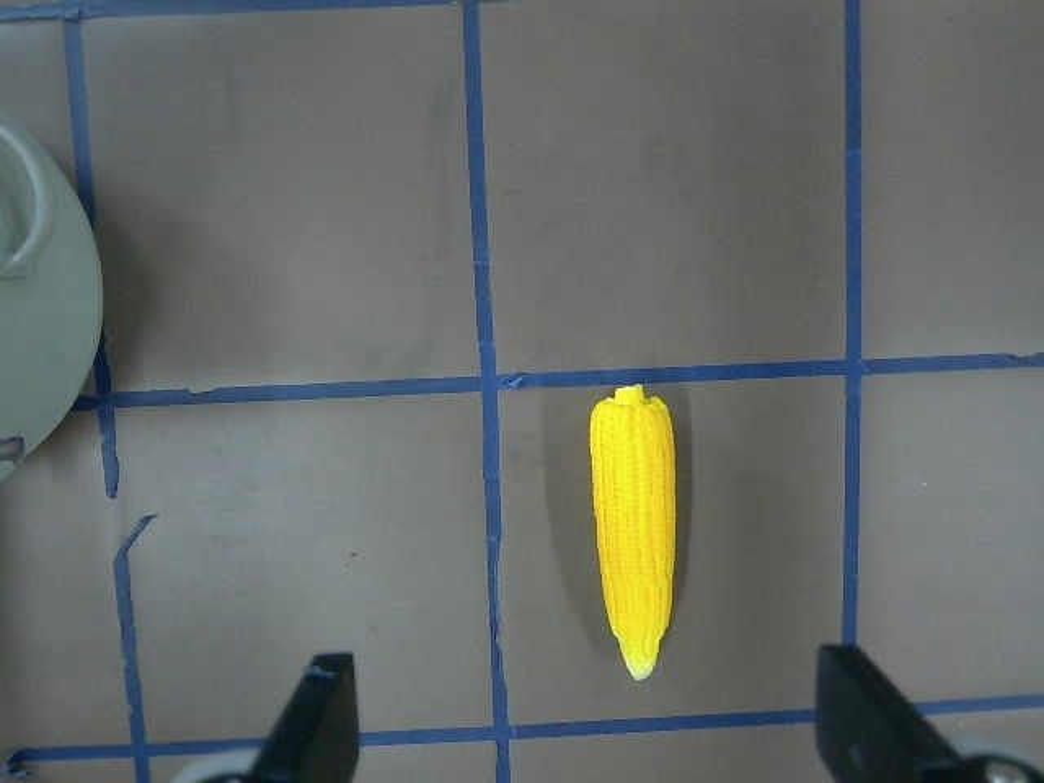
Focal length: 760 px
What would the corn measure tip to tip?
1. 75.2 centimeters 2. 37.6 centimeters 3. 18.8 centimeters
3. 18.8 centimeters
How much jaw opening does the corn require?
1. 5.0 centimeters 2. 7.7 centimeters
1. 5.0 centimeters
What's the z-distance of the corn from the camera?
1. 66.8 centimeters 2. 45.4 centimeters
2. 45.4 centimeters
